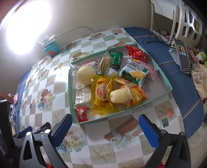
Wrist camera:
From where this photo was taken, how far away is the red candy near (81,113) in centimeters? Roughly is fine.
~20cm
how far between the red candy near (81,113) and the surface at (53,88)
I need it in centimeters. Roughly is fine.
~19cm
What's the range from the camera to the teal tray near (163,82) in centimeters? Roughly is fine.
~20cm
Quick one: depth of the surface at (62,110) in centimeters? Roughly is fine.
~24cm
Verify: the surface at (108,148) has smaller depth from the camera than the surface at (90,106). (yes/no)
Yes
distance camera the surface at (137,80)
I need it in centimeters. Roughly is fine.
~17cm
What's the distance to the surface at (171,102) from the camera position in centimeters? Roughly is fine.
~18cm
